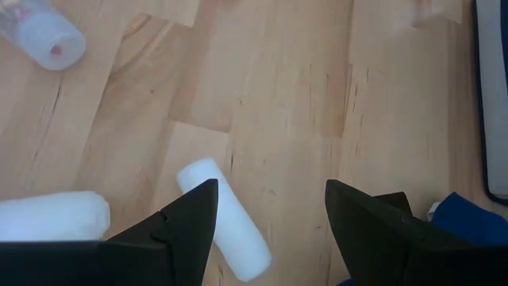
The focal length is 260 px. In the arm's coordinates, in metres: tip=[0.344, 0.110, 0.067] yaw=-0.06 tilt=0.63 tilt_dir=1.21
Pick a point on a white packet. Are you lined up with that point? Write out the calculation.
White packet: at (224, 218)
Spot straight below the gripper: (242, 195)
Offset right in the picture ≈ -0.014 m
Offset up in the picture ≈ -0.015 m
Picture right, in the arm's axes = (cos(yaw), sin(yaw)) = (cos(-0.06), sin(-0.06)) = (0.998, -0.060)
Picture up, in the arm's axes = (-sin(yaw), cos(yaw)) = (0.060, 0.998)
Move = offset right × picture right + offset up × picture up = -0.014 × (0.998, -0.060) + (-0.015) × (0.060, 0.998) = (-0.015, -0.014) m
Goal = tip + move = (0.344, 0.110) + (-0.015, -0.014) = (0.329, 0.096) m
Length of the move = √((-0.015)² + (-0.014)²) = 0.021 m
Lined up (within 0.02 m)? 0.021 ≥ 0.02, so no
